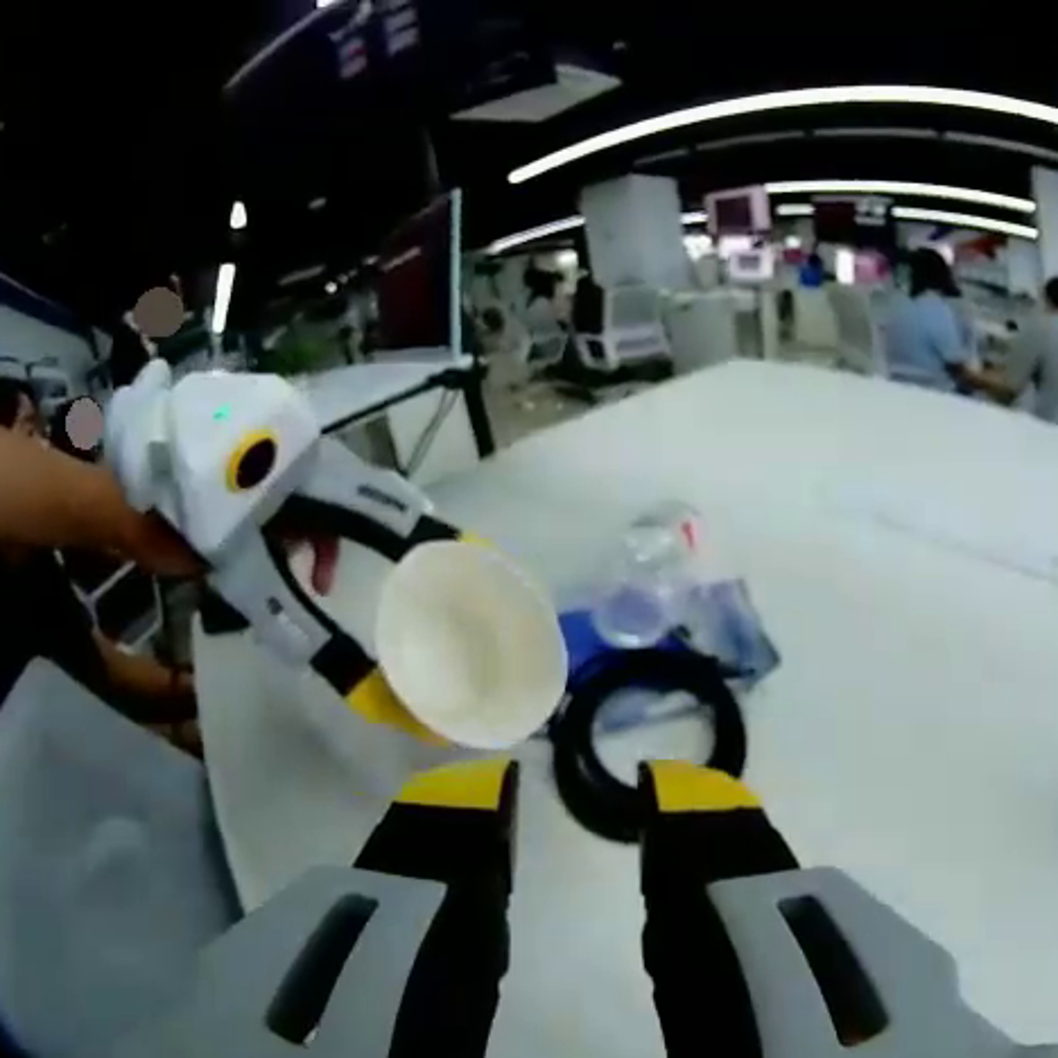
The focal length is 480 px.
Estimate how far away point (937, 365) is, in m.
1.564
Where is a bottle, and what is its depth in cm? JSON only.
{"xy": [645, 593], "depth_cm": 28.9}
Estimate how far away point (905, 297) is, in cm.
154.8
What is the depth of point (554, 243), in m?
5.008
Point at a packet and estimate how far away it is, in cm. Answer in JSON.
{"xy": [729, 629], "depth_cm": 28.4}
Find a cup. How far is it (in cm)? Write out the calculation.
Position in the image: (473, 647)
Edges: (393, 567), (546, 720)
Size in the image = √((546 - 393)² + (720 - 567)²) = 216 px
True size ≈ 8.3 cm
Distance = focal length × true size / size in the image = 480 × 8.3 / 216 = 18.4 cm
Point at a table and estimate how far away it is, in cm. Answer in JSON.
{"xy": [957, 679], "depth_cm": 22.2}
